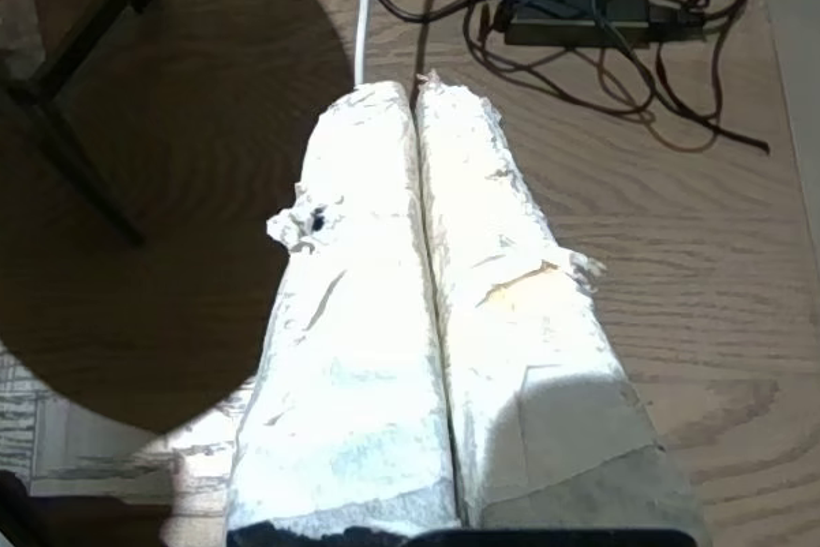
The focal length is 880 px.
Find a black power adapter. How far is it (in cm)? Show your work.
Pixel: (546, 14)
Edges: (497, 16), (703, 16)
Size in pixels = 703 − 497 = 206 px
Real size ≈ 16.8 cm
Distance from the camera = focal length × real size / size in pixels = 880 × 16.8 / 206 = 71.8 cm
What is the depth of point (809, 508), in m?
0.59
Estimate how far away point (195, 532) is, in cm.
63.3
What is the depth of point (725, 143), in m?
0.67
